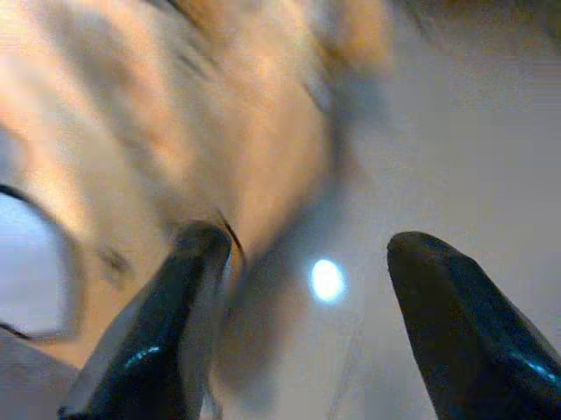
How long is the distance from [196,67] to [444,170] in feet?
2.593

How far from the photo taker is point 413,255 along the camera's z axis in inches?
3.53

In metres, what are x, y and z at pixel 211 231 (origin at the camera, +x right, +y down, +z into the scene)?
(-0.019, 0.006, 0.097)

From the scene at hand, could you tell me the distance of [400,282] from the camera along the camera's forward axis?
0.327 feet

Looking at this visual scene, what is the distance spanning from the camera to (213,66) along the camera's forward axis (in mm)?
337

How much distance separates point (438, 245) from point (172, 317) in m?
0.064

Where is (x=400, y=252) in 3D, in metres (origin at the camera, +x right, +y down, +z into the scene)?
(0.032, 0.012, 0.098)

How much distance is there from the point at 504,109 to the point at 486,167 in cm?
15.3

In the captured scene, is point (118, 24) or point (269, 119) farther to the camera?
point (269, 119)

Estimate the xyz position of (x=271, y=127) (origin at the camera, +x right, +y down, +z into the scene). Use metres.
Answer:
(-0.013, -0.096, 0.413)

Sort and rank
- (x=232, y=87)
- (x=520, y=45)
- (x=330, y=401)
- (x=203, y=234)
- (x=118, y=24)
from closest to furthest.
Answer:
(x=203, y=234) < (x=118, y=24) < (x=232, y=87) < (x=330, y=401) < (x=520, y=45)

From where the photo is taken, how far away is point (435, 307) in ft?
0.249

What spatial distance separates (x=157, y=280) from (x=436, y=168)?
0.971 metres

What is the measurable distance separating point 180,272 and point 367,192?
2.791 feet

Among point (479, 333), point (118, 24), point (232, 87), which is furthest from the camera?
point (232, 87)

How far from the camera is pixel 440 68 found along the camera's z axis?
91.1 centimetres

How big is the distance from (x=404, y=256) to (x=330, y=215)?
759 mm

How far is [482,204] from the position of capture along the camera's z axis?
864 millimetres

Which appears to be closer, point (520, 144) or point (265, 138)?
point (265, 138)

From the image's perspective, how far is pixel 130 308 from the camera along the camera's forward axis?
6.5cm

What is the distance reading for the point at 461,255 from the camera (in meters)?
0.081

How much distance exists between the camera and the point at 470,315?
6.4 cm

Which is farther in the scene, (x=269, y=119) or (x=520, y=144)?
(x=520, y=144)
